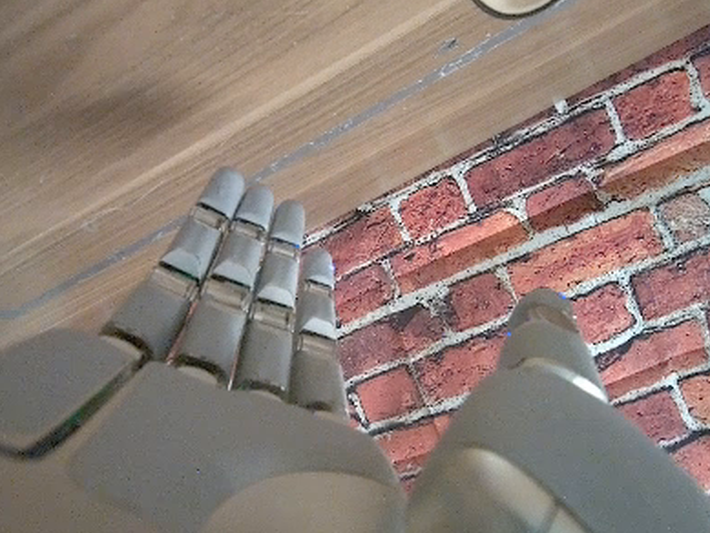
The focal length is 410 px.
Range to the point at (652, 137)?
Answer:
584 mm.
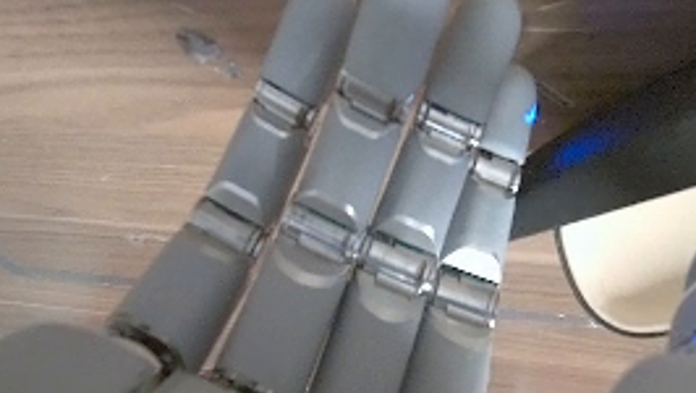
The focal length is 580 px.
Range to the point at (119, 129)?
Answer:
255 mm.
